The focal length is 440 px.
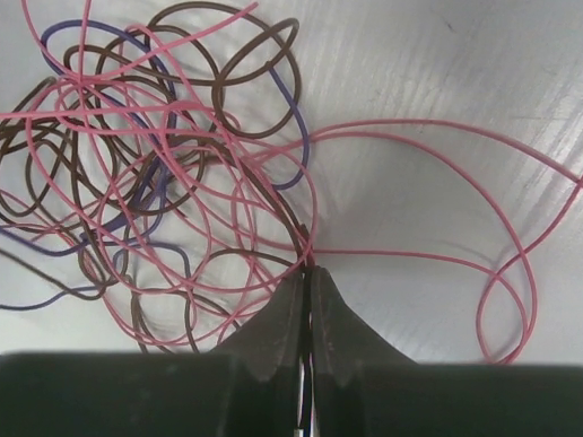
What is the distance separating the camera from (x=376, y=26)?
13.8 cm

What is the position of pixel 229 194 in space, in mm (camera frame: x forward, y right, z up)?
(171, -23, 9)

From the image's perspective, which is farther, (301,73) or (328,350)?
(301,73)

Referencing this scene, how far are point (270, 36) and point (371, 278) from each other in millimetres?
92

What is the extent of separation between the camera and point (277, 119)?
0.158 metres

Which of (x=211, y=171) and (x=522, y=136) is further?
(x=211, y=171)

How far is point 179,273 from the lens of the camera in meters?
0.191

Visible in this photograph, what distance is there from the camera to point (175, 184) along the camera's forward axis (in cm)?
17.9

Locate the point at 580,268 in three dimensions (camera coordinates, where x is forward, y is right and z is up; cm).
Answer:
(13.6, 9.3, -1.6)

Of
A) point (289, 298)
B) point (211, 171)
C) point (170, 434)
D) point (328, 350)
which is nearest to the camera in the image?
point (170, 434)

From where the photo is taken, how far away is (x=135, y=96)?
0.173 m

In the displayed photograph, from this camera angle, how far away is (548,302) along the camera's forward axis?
0.465ft

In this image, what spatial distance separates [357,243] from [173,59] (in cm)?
9.3

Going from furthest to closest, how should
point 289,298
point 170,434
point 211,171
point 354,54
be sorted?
point 211,171 → point 354,54 → point 289,298 → point 170,434

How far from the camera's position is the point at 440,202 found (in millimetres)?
146

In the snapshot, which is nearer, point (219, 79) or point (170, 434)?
point (170, 434)

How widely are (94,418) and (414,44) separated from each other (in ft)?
0.444

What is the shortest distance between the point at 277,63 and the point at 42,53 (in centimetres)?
10.2

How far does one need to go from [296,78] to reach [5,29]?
12.9cm

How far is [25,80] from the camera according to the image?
0.192m

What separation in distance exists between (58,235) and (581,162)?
214 millimetres

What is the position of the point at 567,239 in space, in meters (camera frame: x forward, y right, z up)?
(0.135, 0.088, -0.007)

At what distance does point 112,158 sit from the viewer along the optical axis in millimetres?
185
